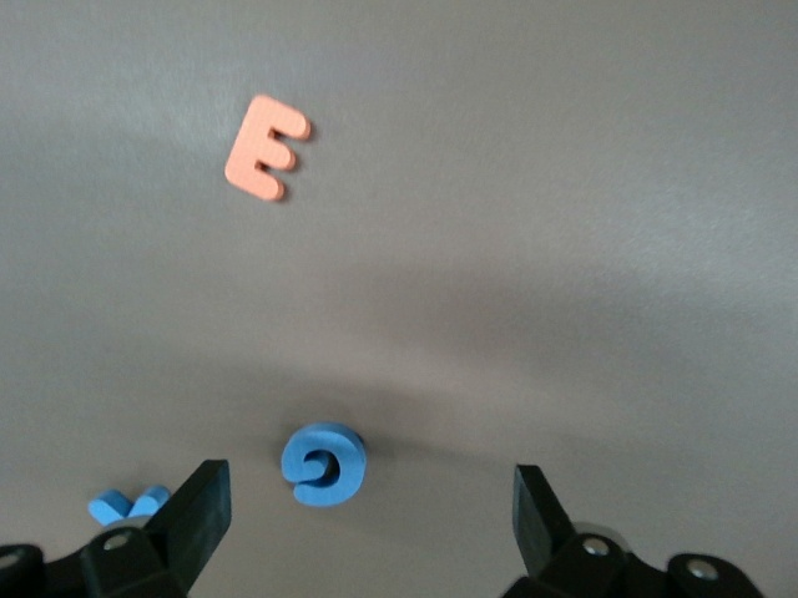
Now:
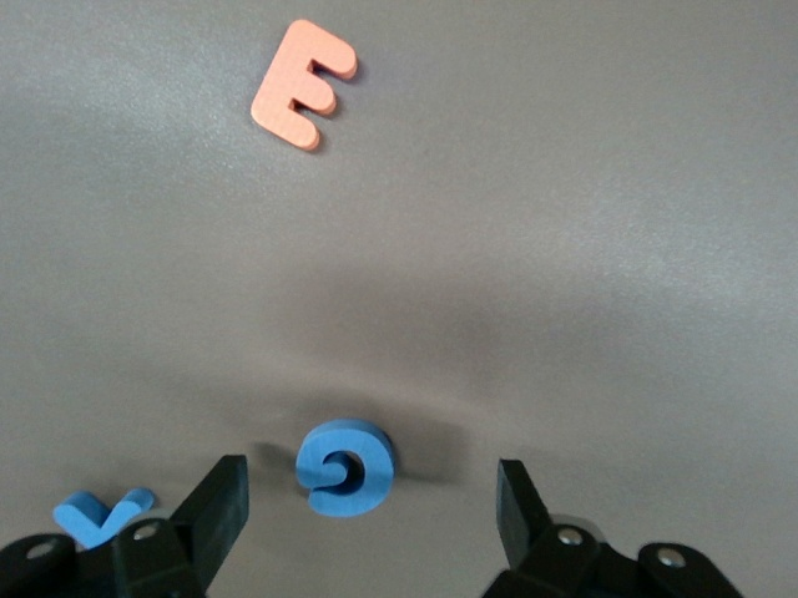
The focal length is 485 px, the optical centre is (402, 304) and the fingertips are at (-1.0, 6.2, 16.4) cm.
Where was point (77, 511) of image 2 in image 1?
[108, 505]
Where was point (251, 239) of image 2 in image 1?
[234, 272]
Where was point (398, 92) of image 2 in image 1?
[348, 147]
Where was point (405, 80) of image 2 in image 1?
[353, 136]
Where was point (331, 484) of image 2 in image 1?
[312, 479]
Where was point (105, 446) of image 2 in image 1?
[126, 451]
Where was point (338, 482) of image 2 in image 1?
[318, 477]
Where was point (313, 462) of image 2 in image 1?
[295, 460]
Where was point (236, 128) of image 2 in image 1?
[213, 187]
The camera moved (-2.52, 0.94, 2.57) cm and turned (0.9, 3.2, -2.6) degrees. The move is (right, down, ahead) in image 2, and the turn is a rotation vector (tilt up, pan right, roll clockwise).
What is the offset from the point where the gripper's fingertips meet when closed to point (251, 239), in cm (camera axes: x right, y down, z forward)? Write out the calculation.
Match in image 1: (234, 272)
Lens distortion: small
Corrected for the turn = (234, 272) rotated by (-0.9, -3.2, 2.6) degrees = (205, 271)
Parallax in x = 205 - 251 = -46 px
Pixels from centre = 205 - 402 = -197 px
Depth = (focal length * move right - pixels from centre * move ahead) / parallax = (485 * (-2.52) - (-197) * 2.57) / (-46) = (-1222.2 - (-506.29)) / (-46) = -715.91 / (-46) = 15.6 cm
Right of the camera = (x - centre x) * depth / focal length = (251 - 402) * 15.6 / 485 = -4.9 cm
Down from the camera = (y - centre y) * depth / focal length = (239 - 304) * 15.6 / 485 = -2.1 cm
Offset = (right, down, depth) - fingertips = (-4.9, -2.1, 15.6) - (-1.0, 6.2, 16.4) = (-3.9, -8.3, -0.8) cm
If I closed now, would that point be between the fingertips? no
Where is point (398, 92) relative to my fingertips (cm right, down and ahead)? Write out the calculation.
Match in image 1: (348, 147)
Lens distortion: small
Corrected for the turn = (348, 147) rotated by (-0.9, -3.2, 2.6) degrees = (328, 151)
Parallax in x = 328 - 398 = -70 px
Pixels from centre = 328 - 402 = -74 px
Depth = (focal length * move right - pixels from centre * move ahead) / parallax = (485 * (-2.52) - (-74) * 2.57) / (-70) = (-1222.2 - (-190.18)) / (-70) = -1032.02 / (-70) = 14.7 cm
Right of the camera = (x - centre x) * depth / focal length = (398 - 402) * 14.7 / 485 = -0.1 cm
Down from the camera = (y - centre y) * depth / focal length = (92 - 304) * 14.7 / 485 = -6.4 cm
Offset = (right, down, depth) - fingertips = (-0.1, -6.4, 14.7) - (-1.0, 6.2, 16.4) = (0.9, -12.6, -1.7) cm
If I closed now, would that point be between the fingertips? no
